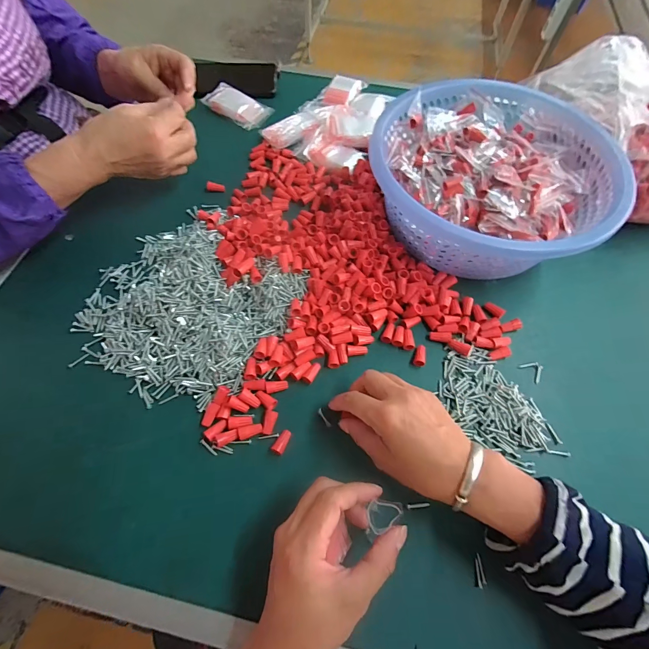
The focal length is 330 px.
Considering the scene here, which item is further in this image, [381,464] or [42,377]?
[42,377]

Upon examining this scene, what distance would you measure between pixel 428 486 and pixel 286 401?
0.508 ft

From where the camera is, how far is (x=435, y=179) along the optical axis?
39.1cm

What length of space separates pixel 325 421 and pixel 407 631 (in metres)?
0.17

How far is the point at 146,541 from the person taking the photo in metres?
0.28

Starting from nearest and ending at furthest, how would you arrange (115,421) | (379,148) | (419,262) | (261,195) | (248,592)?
(248,592) < (115,421) < (379,148) < (419,262) < (261,195)

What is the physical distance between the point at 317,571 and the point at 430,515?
124 millimetres

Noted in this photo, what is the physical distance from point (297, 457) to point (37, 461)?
0.793 ft

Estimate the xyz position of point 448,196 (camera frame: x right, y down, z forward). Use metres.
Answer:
(0.141, -0.146, 0.372)

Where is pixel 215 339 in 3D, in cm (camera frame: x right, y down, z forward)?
(-11.4, 1.5, 34.3)

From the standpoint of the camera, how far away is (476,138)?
39.1 centimetres

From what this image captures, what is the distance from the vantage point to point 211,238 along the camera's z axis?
0.39 meters

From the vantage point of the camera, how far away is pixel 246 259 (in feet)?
1.22

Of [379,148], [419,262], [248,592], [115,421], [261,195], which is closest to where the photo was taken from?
[248,592]

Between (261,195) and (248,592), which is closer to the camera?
(248,592)

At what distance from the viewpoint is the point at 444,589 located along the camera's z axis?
27.1 cm

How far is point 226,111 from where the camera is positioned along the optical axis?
0.53m

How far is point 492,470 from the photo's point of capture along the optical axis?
0.803 feet

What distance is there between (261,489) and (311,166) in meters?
0.43

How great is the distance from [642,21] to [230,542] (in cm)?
132.3

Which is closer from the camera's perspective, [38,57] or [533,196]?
[533,196]

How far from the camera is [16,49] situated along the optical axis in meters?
0.41

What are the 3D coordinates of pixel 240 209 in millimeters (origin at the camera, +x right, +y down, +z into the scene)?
(-110, -152, 430)
